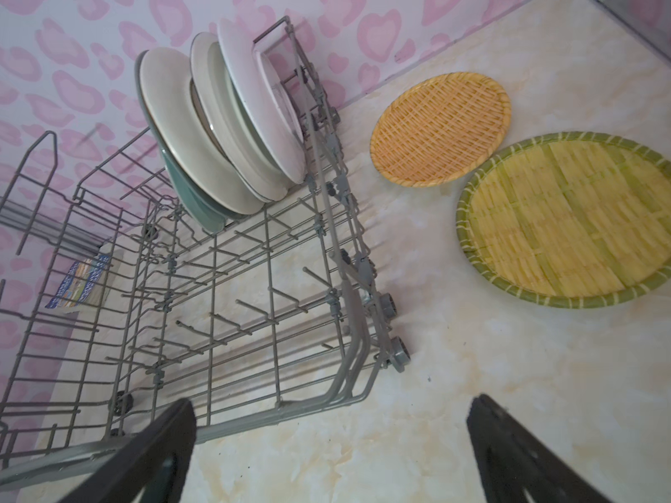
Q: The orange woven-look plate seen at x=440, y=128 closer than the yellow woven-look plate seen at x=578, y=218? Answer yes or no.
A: no
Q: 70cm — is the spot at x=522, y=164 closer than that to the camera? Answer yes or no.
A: yes
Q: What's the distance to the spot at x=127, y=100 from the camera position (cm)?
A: 50.6cm
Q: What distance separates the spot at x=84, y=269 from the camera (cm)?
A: 70.7cm
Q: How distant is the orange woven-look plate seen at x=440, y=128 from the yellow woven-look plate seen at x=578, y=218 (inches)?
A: 7.7in
